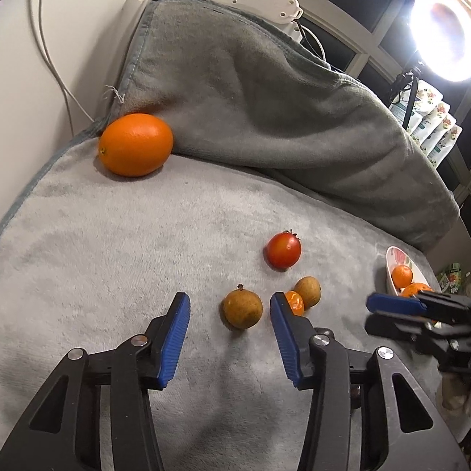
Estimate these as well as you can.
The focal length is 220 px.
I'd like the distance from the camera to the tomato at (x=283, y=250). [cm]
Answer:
The camera is 19.1 cm from the tomato at (x=283, y=250).
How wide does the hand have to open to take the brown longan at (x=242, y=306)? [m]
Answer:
About 0.027 m, judging by the image.
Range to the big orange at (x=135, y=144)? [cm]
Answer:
The camera is 16.9 cm from the big orange at (x=135, y=144).
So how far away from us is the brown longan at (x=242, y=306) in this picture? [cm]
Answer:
The brown longan at (x=242, y=306) sits about 13.7 cm away.
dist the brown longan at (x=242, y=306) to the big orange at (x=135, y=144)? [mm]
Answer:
It's about 158 mm.
